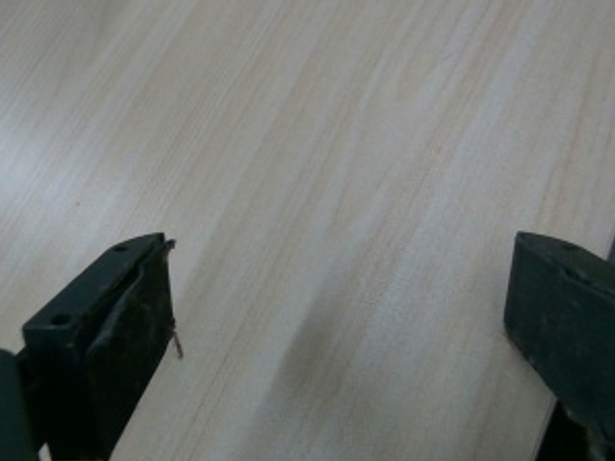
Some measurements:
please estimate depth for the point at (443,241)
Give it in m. 0.120 m.
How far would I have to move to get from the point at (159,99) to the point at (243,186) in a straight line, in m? 0.071 m.
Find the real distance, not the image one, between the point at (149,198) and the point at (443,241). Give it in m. 0.111 m.
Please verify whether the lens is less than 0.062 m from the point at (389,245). No.
